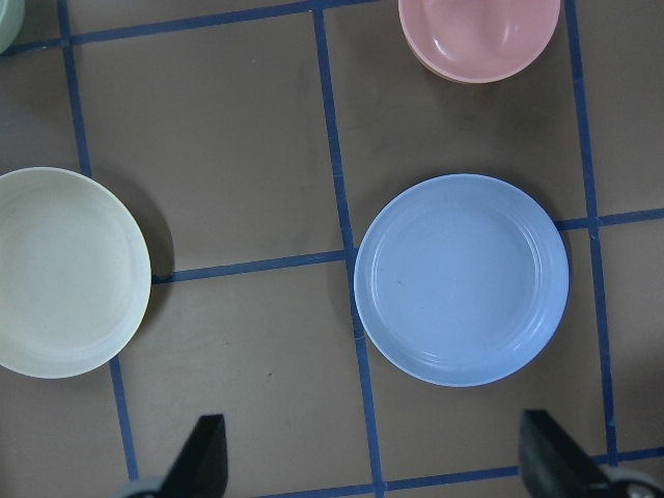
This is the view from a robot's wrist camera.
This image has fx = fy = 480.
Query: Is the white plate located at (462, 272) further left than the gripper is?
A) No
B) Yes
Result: A)
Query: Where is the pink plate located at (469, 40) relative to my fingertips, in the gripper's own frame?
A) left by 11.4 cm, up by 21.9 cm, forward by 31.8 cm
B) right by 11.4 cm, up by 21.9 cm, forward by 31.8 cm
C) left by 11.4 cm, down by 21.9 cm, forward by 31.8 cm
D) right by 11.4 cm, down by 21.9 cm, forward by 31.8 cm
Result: B)
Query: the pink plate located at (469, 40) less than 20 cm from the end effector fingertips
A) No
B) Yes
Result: A)
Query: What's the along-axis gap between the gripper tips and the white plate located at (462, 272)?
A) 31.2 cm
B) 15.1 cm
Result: A)
